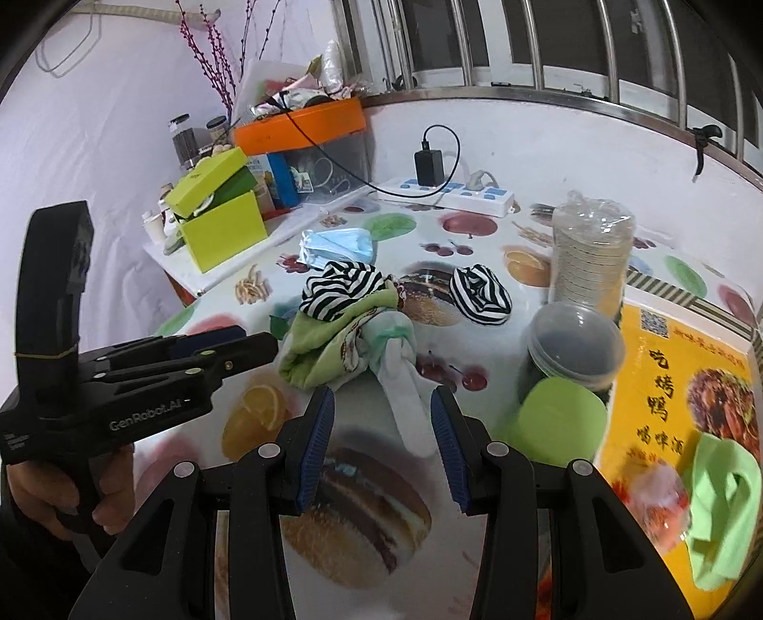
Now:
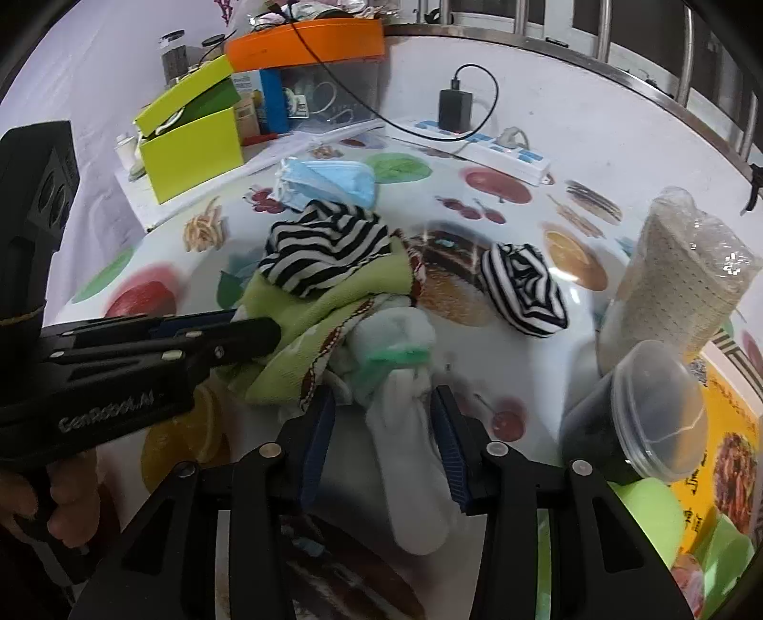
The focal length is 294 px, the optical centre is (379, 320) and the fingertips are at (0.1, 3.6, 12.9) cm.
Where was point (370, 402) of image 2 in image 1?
[378, 368]
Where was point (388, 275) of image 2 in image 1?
[383, 297]
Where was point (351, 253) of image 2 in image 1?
[359, 291]
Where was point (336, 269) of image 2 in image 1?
[351, 300]
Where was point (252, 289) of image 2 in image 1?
[296, 323]
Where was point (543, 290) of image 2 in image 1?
[488, 291]
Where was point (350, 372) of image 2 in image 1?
[365, 352]
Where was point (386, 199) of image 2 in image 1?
[382, 252]
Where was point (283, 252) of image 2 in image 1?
[316, 294]
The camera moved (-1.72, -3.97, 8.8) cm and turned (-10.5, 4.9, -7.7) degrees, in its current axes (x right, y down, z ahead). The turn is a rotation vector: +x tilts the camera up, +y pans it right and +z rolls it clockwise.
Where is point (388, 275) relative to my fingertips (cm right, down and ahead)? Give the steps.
Match in image 1: (383, 297)
Lens distortion: small
With the camera's turn undone = (383, 297) rotated by (10.5, -4.9, 7.7) degrees = (364, 240)
Parallax in y = 240 - 275 = -35 px
Pixels from centre = 240 - 320 = -80 px
Depth = (focal length × move down - pixels from centre × move ahead) / parallax = (294 × (-3.97) - (-80) × 8.8) / (-35) = (-1167.18 - (-704)) / (-35) = -463.18 / (-35) = 13.2 cm
Right of the camera = (x - centre x) × depth / focal length = (388 - 379) × 13.2 / 294 = 0.4 cm
Down from the camera = (y - centre y) × depth / focal length = (275 - 320) × 13.2 / 294 = -2.0 cm
Offset = (right, down, depth) - fingertips = (0.4, -2.0, 13.2) - (0.1, 3.6, 12.9) = (0.3, -5.6, 0.3) cm
Between the fingers? no
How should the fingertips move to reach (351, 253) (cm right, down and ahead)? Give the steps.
Match in image 1: (359, 291)
Lens distortion: small
With the camera's turn undone = (359, 291) rotated by (10.5, -4.9, 7.7) degrees = (340, 230)
Parallax in y = 230 - 253 = -23 px
Pixels from centre = 230 - 320 = -90 px
Depth = (focal length × move down - pixels from centre × move ahead) / parallax = (294 × (-3.97) - (-90) × 8.8) / (-23) = (-1167.18 - (-792)) / (-23) = -375.18 / (-23) = 16.3 cm
Right of the camera = (x - centre x) × depth / focal length = (351 - 379) × 16.3 / 294 = -1.6 cm
Down from the camera = (y - centre y) × depth / focal length = (253 - 320) × 16.3 / 294 = -3.7 cm
Offset = (right, down, depth) - fingertips = (-1.6, -3.7, 16.3) - (0.1, 3.6, 12.9) = (-1.7, -7.3, 3.4) cm
Between the fingers? no
